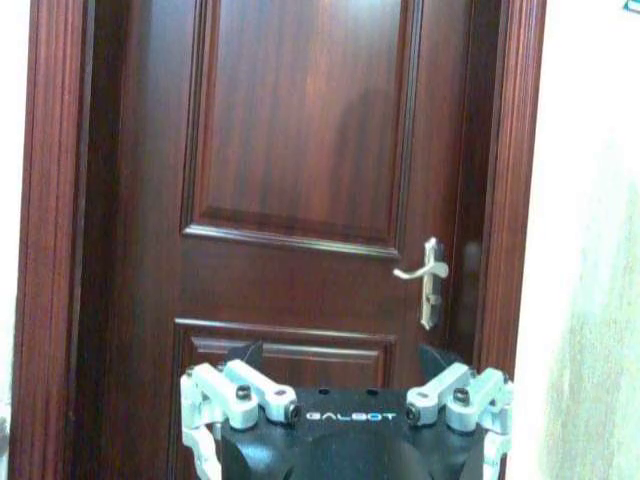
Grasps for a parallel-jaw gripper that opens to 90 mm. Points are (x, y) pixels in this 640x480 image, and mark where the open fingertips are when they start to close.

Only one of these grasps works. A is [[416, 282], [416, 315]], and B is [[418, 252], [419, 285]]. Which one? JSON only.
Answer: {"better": "B", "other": "misses"}

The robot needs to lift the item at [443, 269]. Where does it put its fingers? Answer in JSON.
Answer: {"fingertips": [[418, 258], [418, 280]]}

